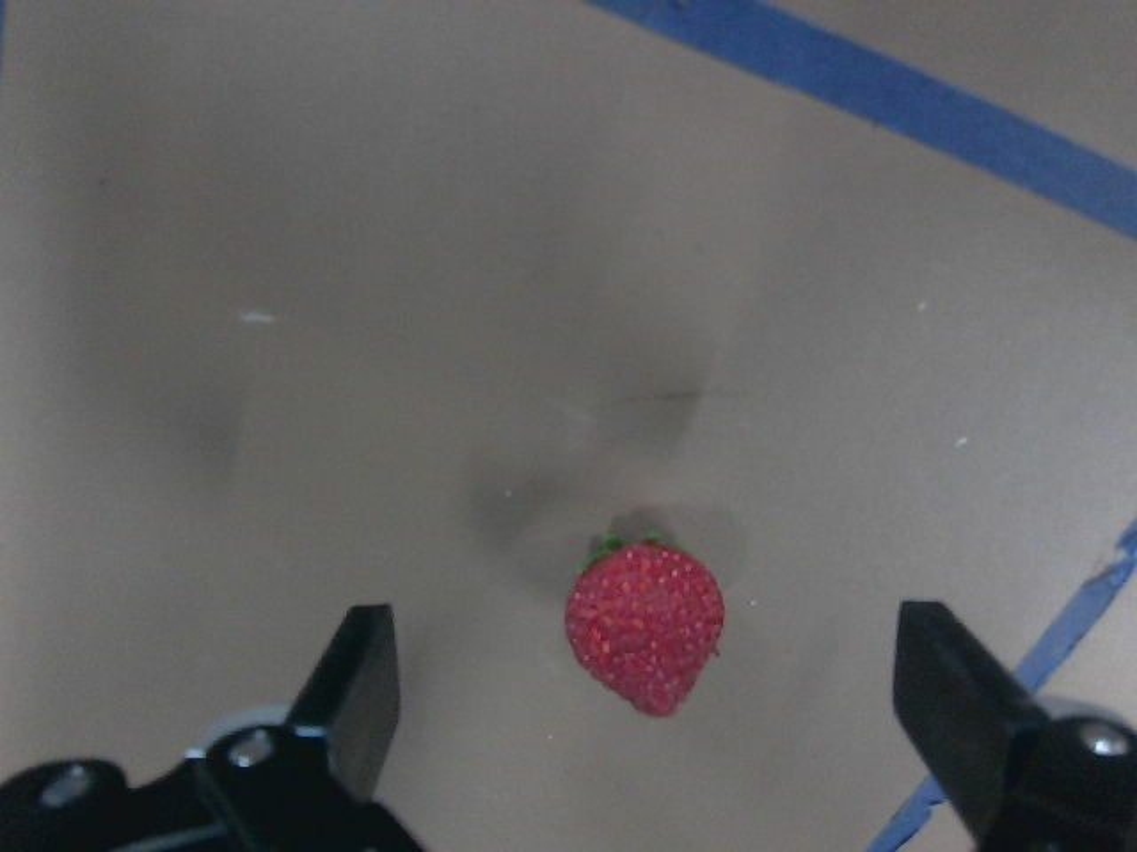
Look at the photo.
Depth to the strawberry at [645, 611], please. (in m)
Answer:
0.155 meters
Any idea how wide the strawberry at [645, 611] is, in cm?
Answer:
2.8 centimeters
